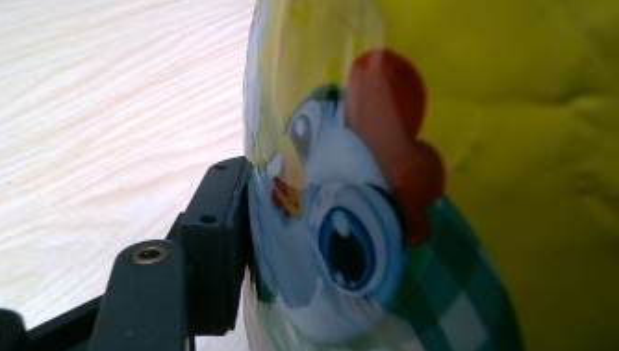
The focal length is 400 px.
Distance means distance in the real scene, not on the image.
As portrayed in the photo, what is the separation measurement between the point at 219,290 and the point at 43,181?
0.539 feet

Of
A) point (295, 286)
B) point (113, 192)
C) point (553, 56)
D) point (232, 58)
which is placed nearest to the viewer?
point (553, 56)

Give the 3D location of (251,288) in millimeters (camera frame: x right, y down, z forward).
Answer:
(-14, 27, 94)

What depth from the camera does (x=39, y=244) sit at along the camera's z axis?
172mm

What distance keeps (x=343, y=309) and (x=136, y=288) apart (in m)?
0.033

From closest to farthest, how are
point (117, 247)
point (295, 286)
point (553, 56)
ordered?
1. point (553, 56)
2. point (295, 286)
3. point (117, 247)

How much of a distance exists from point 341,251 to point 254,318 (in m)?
0.044

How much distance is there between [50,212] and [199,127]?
8.8cm

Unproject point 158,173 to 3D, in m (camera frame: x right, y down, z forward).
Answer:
(-0.078, -0.001, 0.206)

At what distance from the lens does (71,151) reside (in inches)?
8.34

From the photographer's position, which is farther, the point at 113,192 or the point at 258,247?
the point at 113,192

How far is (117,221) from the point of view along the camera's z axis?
18.3 cm

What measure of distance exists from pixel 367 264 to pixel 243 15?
0.317 meters

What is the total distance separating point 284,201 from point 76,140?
0.634ft

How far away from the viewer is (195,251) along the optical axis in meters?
0.078

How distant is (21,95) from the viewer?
0.789ft

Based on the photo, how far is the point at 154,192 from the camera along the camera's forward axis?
197mm

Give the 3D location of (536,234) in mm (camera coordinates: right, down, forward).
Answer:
(25, 6, 44)

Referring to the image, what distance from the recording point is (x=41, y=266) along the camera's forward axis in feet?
0.539

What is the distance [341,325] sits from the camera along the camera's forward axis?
0.064 meters

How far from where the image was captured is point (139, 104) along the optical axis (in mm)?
244

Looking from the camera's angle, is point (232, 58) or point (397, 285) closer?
point (397, 285)

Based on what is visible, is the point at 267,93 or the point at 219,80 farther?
the point at 219,80
